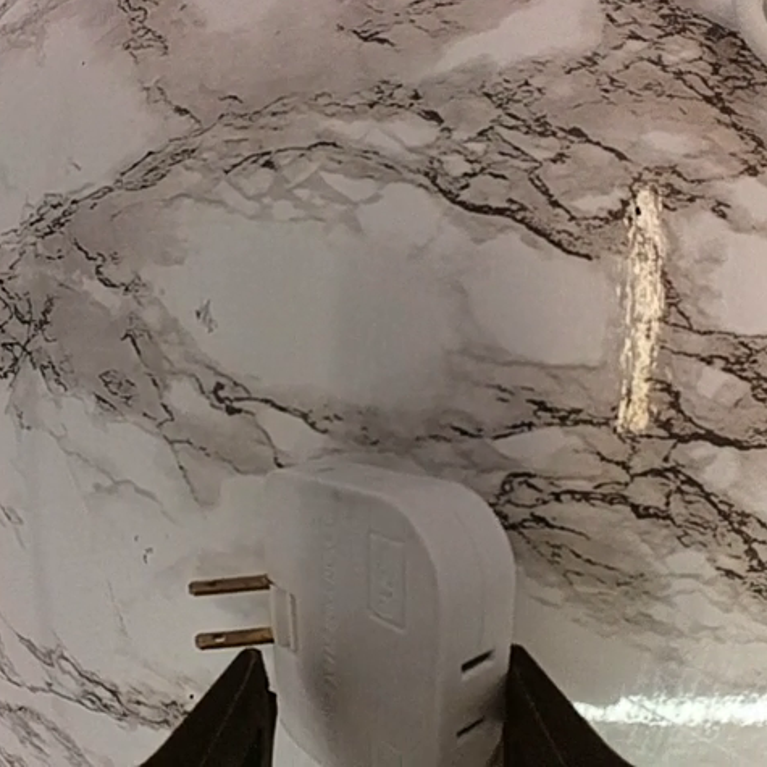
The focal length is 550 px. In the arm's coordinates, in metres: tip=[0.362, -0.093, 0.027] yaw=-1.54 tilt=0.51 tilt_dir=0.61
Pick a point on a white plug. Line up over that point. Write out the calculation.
White plug: at (389, 577)
Going straight down, the gripper lands at: (381, 673)
Error right in the image ≈ 0.006 m
Error up in the image ≈ 0.025 m
Image right, in the arm's axes = (cos(yaw), sin(yaw)) = (cos(-1.54), sin(-1.54)) = (0.031, -1.000)
Image up, in the arm's axes = (-sin(yaw), cos(yaw)) = (1.000, 0.031)
Move = error right · image right + error up · image up = 0.006 · (0.031, -1.000) + 0.025 · (1.000, 0.031) = (0.025, -0.005) m
Target = tip + move = (0.362, -0.093) + (0.025, -0.005) = (0.387, -0.098) m
Length of the move = √(0.025² + (-0.005)²) = 0.025 m
Already lined up (within 0.02 m)? 0.025 ≥ 0.02, so no
